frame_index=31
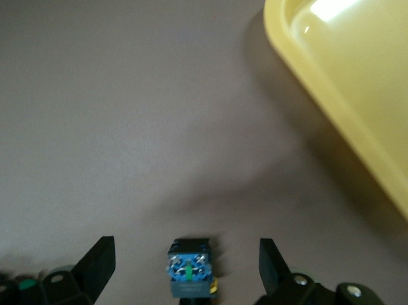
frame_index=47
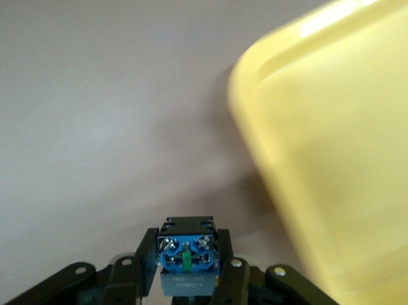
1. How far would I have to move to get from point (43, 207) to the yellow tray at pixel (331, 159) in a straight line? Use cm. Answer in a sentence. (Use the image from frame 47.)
The distance from point (43, 207) to the yellow tray at pixel (331, 159) is 24.9 centimeters.
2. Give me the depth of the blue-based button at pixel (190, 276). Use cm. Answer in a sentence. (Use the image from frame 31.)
Seen from the camera, the blue-based button at pixel (190, 276) lies at a depth of 20.0 centimeters.
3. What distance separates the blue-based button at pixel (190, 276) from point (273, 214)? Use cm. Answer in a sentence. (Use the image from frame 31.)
The Euclidean distance from the blue-based button at pixel (190, 276) to point (273, 214) measures 8.8 centimeters.
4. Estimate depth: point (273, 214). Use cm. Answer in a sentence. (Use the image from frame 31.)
Point (273, 214) sits 21.6 centimeters from the camera.
